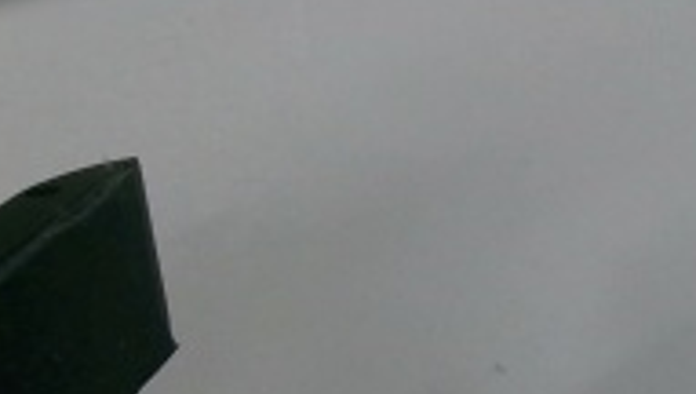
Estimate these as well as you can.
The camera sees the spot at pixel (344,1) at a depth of 0.22 m.
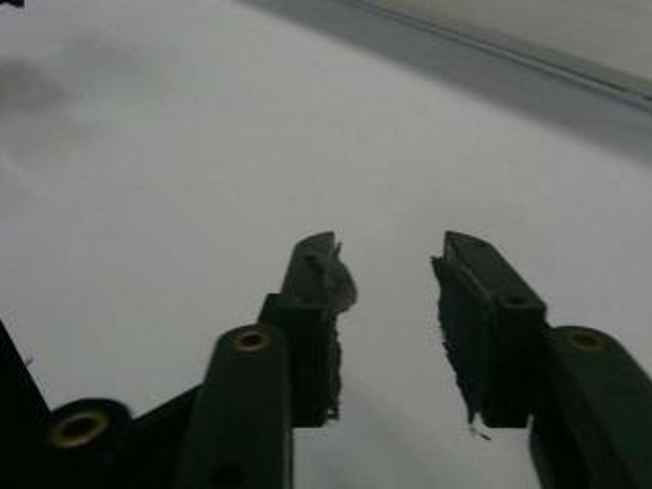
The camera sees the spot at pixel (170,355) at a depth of 0.19 m.
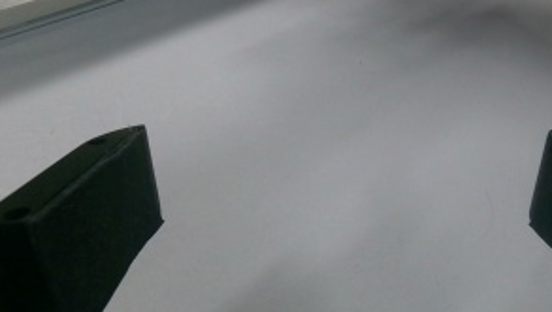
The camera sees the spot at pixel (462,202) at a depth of 0.17 m.
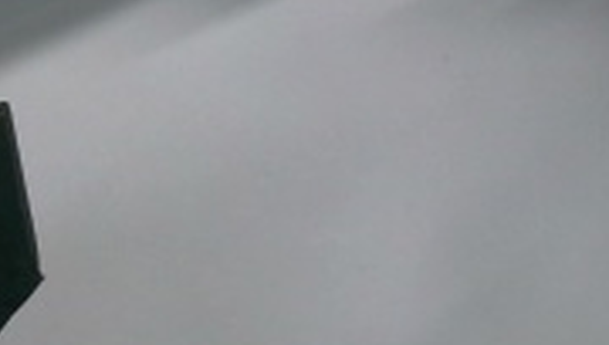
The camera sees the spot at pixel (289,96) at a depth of 0.21 m.
